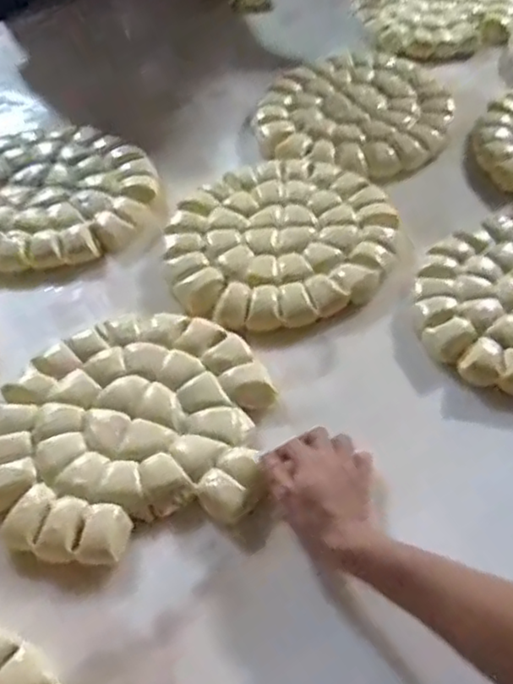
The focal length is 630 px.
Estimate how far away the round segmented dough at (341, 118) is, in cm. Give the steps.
Edge pixels: (261, 99), (447, 141)
Physical span ≈ 28.0 cm
Apparent span = √((447 - 261)² + (141 - 99)²) = 191 px
Distance from the camera = focal length × physical span / apparent span = 630 × 28.0 / 191 = 92.4 cm
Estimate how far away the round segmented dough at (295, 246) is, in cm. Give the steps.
Edge pixels: (164, 246), (397, 246)
Physical span ≈ 28.8 cm
Apparent span = 397 - 164 = 233 px
Distance from the camera = focal length × physical span / apparent span = 630 × 28.8 / 233 = 77.9 cm
